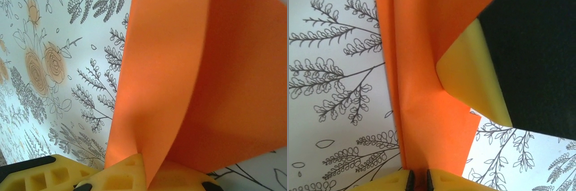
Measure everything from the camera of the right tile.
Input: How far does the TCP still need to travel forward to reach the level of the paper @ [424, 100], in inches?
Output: 0.5 inches
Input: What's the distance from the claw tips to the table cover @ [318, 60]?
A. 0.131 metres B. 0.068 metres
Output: B
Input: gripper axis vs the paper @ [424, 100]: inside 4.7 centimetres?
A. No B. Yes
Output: B
